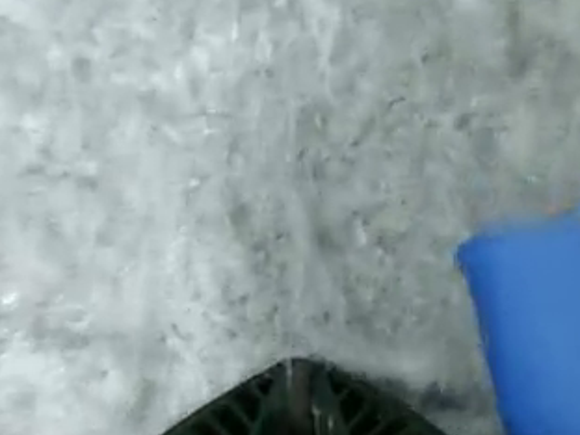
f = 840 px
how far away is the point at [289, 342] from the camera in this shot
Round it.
12 centimetres
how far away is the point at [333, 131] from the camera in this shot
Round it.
11 centimetres
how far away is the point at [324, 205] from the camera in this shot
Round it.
11 centimetres
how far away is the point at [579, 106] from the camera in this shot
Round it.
11 centimetres
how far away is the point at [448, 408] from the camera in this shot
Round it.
12 centimetres
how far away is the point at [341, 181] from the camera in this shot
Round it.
11 centimetres
